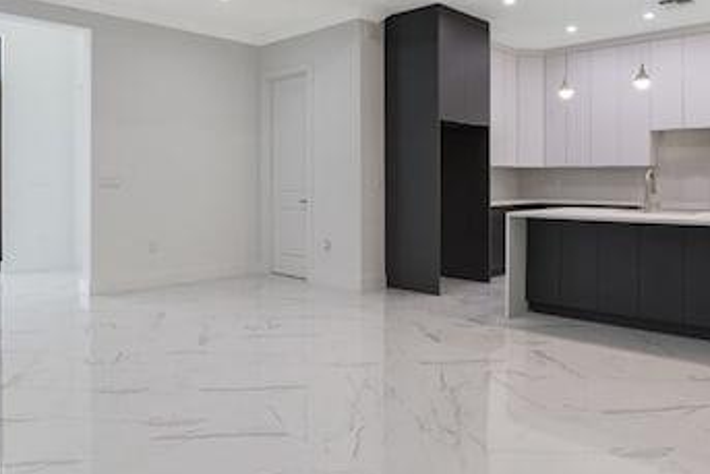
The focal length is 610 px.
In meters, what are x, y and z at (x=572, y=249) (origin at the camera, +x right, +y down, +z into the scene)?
(1.68, 0.09, 4.60)

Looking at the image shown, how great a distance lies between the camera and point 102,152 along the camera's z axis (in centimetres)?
629

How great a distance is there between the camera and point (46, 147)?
318 inches

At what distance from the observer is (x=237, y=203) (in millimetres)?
7335

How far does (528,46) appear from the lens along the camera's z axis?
7.41 m

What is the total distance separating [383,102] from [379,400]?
12.7ft

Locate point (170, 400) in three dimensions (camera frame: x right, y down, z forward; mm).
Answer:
(-908, 810, 3267)

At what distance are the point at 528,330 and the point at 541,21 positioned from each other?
3.50 meters

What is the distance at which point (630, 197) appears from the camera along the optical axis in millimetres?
7246

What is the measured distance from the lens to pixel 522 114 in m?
7.57

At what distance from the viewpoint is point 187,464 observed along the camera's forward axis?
254 centimetres

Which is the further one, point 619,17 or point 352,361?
point 619,17

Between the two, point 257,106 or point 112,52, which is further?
point 257,106

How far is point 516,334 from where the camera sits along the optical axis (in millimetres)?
4416

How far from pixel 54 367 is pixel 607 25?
603cm

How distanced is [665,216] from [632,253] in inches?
16.0

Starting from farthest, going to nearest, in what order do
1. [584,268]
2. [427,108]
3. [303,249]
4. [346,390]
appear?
1. [303,249]
2. [427,108]
3. [584,268]
4. [346,390]

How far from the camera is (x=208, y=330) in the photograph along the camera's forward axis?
4720 millimetres

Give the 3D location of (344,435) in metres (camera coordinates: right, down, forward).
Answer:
(-0.03, 0.86, 2.76)

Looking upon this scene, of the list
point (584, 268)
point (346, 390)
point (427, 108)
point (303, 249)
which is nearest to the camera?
point (346, 390)

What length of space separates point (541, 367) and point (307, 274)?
142 inches

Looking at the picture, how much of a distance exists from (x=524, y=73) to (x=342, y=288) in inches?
146

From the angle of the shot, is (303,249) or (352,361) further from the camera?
(303,249)
